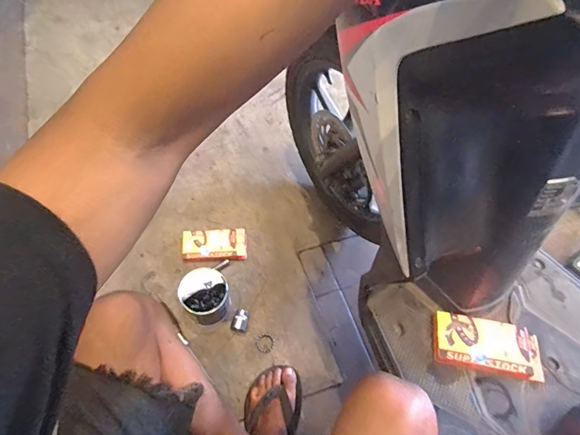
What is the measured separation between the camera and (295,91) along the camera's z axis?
3.130ft

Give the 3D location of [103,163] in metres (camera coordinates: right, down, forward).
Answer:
(-0.086, -0.025, 0.180)

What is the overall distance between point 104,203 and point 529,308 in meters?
0.703

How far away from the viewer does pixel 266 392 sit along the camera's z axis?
0.815 m

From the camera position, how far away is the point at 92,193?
0.588 feet

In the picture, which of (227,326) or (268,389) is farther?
(227,326)

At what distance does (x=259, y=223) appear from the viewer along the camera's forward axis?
1.109 meters

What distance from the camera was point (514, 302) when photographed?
66.5 centimetres

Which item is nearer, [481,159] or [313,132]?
[481,159]

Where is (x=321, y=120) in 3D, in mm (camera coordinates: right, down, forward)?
(69, -216, 876)

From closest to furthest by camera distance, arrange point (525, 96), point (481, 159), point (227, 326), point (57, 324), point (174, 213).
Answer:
point (57, 324) < point (525, 96) < point (481, 159) < point (227, 326) < point (174, 213)

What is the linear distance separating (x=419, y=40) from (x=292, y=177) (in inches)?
33.79

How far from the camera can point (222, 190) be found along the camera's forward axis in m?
1.150

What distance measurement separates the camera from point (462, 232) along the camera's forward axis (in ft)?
1.635

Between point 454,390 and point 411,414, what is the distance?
0.160 m

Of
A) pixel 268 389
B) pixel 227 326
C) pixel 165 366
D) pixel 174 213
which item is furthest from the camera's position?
pixel 174 213

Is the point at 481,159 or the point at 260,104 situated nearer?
the point at 481,159

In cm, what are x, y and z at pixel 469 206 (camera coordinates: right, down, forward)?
(21.3, -1.3, 47.1)

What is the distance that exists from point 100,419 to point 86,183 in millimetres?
454

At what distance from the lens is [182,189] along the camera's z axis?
1.124 meters

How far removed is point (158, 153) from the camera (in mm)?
198

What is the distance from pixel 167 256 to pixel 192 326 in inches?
7.98

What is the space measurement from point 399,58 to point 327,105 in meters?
0.574
